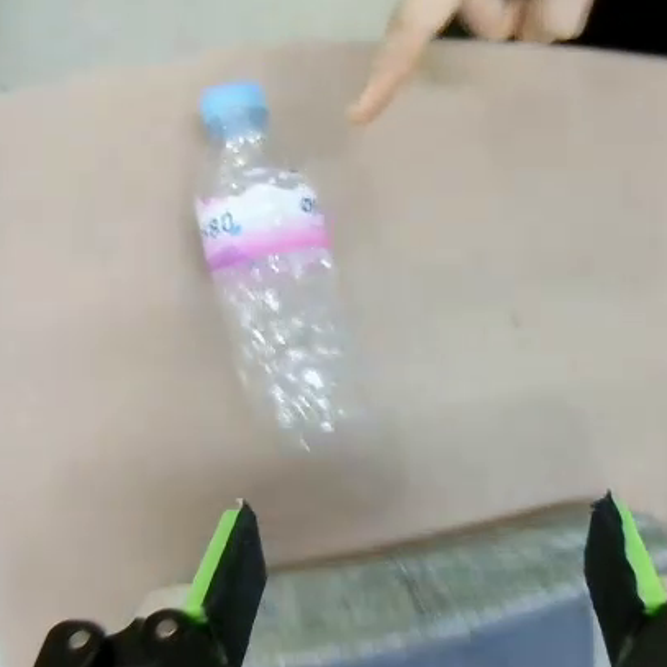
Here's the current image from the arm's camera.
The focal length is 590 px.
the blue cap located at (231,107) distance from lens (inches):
10.2
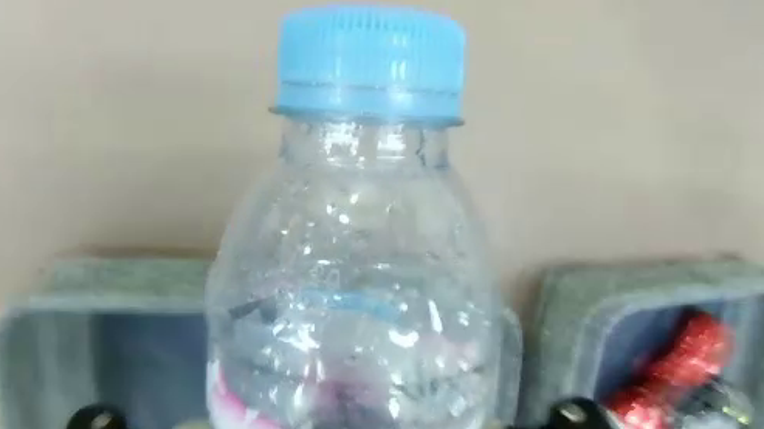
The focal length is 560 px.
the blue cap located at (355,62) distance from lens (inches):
3.5
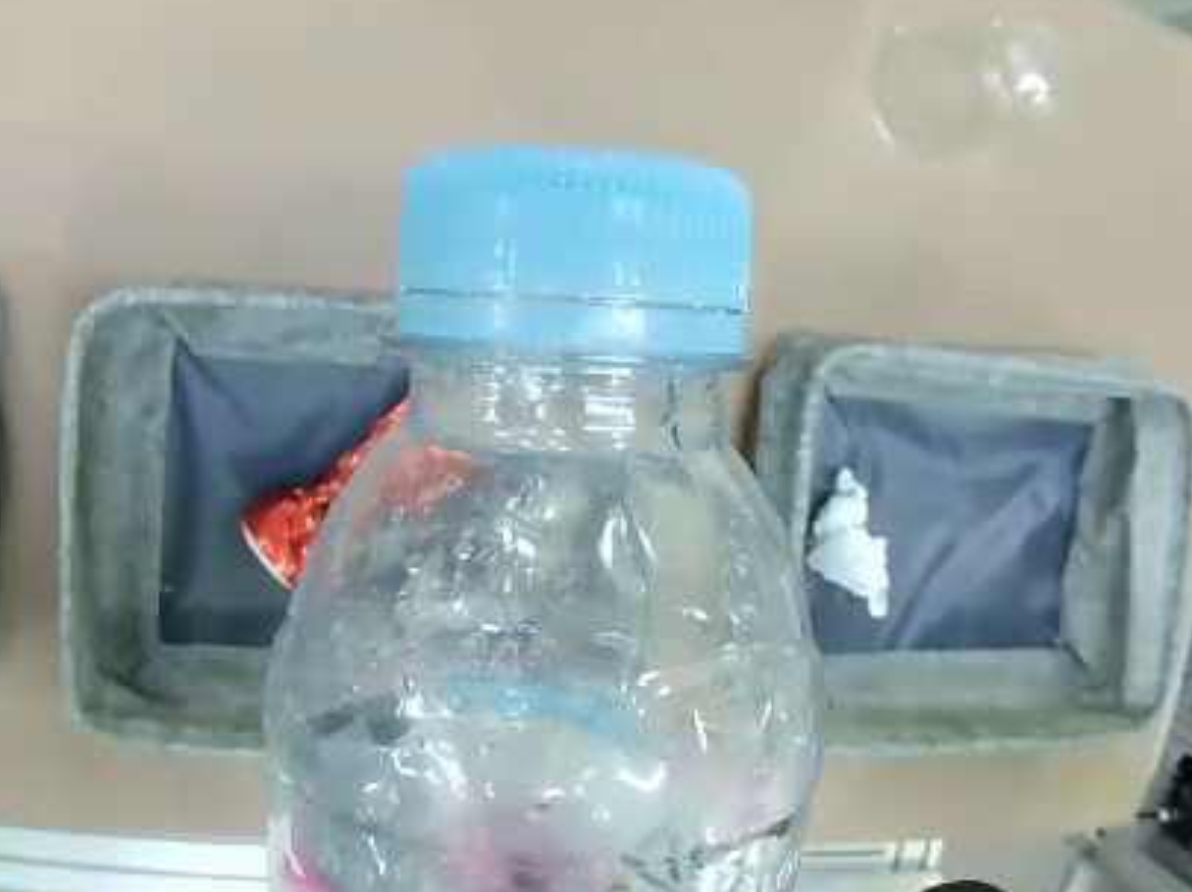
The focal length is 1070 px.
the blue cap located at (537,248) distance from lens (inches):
3.5
